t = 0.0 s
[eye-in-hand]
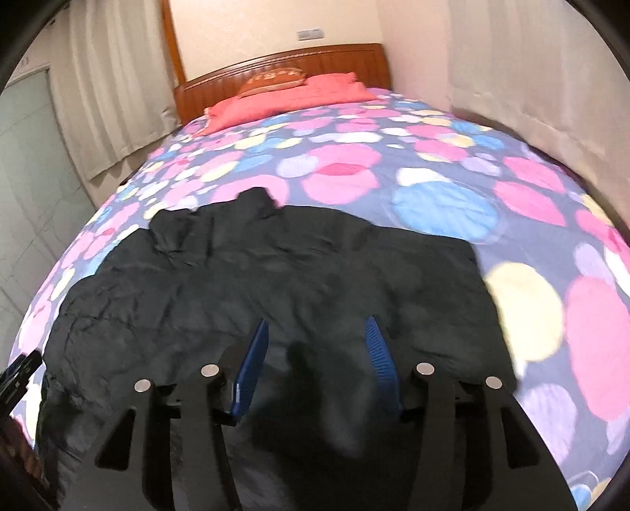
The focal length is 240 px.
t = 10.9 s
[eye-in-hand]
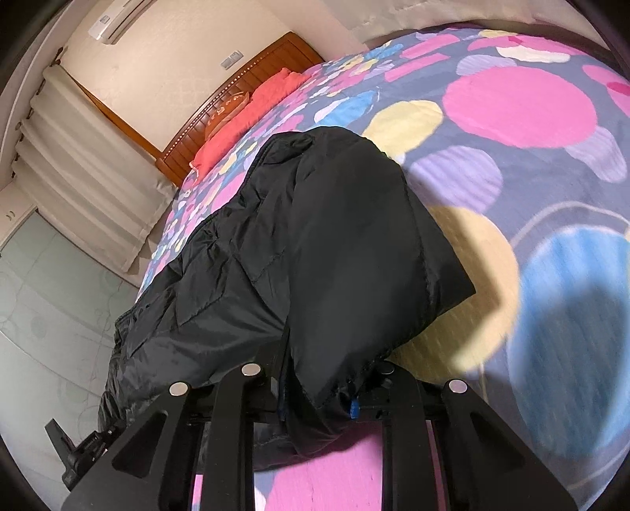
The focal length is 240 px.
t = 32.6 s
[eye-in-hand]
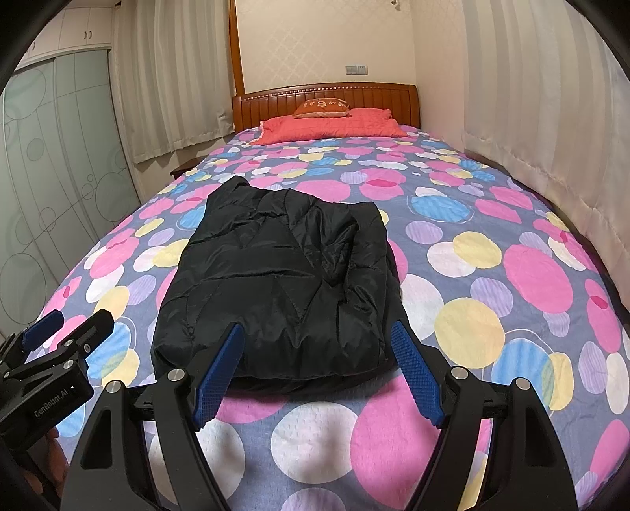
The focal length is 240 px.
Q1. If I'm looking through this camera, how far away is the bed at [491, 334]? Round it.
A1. Approximately 0.24 m.

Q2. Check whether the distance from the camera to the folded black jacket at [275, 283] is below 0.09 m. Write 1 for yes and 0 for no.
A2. 0

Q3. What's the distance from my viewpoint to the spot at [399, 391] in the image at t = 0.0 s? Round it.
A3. Approximately 0.07 m.

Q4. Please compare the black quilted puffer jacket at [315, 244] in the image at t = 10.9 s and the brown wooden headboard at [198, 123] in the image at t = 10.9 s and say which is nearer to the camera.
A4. The black quilted puffer jacket.

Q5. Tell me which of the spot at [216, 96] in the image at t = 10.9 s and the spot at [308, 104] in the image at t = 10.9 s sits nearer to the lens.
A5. The spot at [308, 104] in the image at t = 10.9 s.

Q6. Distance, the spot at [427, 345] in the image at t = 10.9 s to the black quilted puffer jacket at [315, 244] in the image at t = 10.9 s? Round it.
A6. Approximately 0.07 m.

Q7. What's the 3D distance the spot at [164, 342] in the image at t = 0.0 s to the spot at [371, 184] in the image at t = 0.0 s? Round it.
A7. Approximately 0.33 m.

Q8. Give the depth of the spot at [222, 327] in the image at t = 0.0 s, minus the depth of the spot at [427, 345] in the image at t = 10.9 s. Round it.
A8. 0.09 m.

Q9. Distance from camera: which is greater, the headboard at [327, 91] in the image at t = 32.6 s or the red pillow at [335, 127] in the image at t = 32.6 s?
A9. The headboard.

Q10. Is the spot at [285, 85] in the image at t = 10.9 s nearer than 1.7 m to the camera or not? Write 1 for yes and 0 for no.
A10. 1

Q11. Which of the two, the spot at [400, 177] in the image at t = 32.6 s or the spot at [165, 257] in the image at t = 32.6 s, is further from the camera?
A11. The spot at [400, 177] in the image at t = 32.6 s.

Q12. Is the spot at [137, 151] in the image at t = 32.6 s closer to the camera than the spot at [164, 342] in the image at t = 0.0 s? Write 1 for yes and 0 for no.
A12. 0

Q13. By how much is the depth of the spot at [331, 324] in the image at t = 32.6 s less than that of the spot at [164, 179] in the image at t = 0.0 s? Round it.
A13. 0.41 m.

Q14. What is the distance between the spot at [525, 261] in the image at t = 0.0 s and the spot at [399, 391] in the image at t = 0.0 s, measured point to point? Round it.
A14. Approximately 0.24 m.

